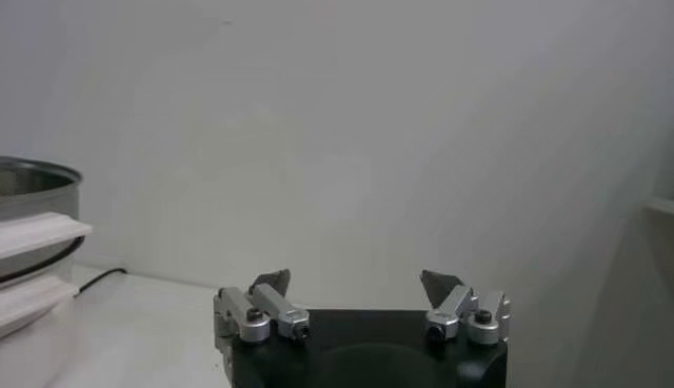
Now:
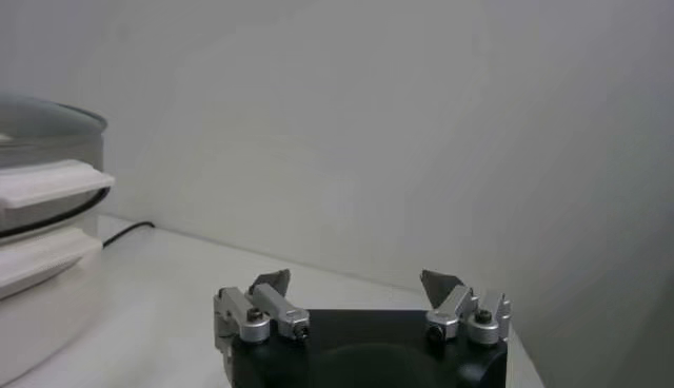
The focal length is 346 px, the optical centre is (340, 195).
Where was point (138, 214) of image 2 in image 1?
[110, 261]
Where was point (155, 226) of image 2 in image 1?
[127, 271]
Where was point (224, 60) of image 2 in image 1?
[193, 112]
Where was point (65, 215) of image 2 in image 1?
[43, 264]
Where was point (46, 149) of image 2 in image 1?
[27, 204]
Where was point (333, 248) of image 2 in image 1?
[303, 280]
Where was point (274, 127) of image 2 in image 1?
[241, 170]
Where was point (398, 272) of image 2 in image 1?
[366, 299]
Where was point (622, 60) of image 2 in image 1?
[537, 98]
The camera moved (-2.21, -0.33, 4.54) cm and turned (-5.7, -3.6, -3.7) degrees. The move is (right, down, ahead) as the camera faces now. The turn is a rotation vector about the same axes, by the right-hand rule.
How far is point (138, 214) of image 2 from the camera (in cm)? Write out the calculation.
In image 1: (110, 261)
Lens distortion: small
Without the rotation = (110, 261) rotated by (5.7, 3.6, 3.7) degrees = (140, 211)
Disparity in y = 211 − 214 = -3 px, too small to triangulate
Depth ≈ 64.2 cm
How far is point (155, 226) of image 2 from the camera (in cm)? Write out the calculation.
In image 1: (127, 271)
Lens distortion: small
Without the rotation = (127, 271) rotated by (5.7, 3.6, 3.7) degrees = (156, 221)
Disparity in y = 221 − 226 = -5 px, too small to triangulate
Depth ≈ 64.0 cm
